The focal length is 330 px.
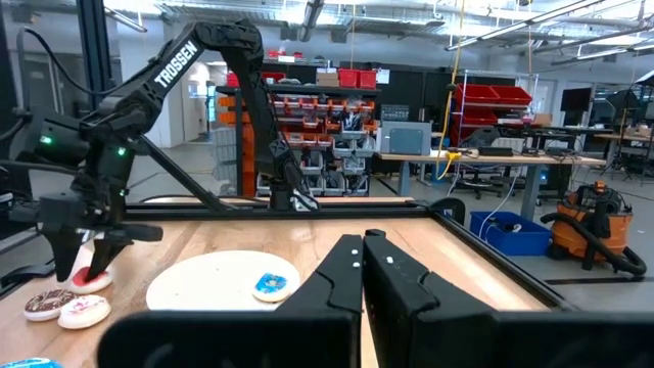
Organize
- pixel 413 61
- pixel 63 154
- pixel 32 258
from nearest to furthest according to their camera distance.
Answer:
pixel 63 154 → pixel 32 258 → pixel 413 61

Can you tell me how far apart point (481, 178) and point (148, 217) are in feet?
11.901

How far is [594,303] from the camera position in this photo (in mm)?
1806

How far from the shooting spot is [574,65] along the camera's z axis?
16.011 feet

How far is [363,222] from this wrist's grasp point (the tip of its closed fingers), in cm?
65.1

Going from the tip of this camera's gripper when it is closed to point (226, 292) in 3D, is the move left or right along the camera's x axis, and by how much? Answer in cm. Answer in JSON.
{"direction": "left", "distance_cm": 14.9}

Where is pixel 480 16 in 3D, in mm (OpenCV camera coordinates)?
(2081, -2307, 4487)

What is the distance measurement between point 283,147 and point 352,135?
1.495 m

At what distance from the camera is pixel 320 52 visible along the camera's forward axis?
4.755m

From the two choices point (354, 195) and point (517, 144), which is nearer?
point (354, 195)

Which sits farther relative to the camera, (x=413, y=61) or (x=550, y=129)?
(x=413, y=61)

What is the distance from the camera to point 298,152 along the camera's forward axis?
2.215m

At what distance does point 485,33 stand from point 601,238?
11.775 feet

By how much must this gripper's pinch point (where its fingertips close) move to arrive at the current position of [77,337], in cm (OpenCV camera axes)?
(-28.7, 14.9, 25.0)

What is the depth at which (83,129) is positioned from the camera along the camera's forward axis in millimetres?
423

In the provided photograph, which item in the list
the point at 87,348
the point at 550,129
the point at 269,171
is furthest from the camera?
the point at 550,129

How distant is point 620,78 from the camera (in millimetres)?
4936

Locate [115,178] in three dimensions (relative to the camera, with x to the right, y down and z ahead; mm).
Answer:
(-291, -10, 449)

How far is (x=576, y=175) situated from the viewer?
3749 mm

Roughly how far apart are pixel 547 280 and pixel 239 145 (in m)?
2.223

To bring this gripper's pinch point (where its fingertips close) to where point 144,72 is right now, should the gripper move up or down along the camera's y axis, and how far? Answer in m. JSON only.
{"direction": "up", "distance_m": 0.188}

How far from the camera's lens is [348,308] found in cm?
5.9

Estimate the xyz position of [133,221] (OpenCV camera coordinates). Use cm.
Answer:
(-42.3, 7.8, 71.1)

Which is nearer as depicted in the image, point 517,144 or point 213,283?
point 213,283

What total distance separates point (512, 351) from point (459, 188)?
3.950 meters

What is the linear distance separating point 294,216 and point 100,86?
1.510ft

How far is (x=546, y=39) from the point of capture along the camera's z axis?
15.507 ft
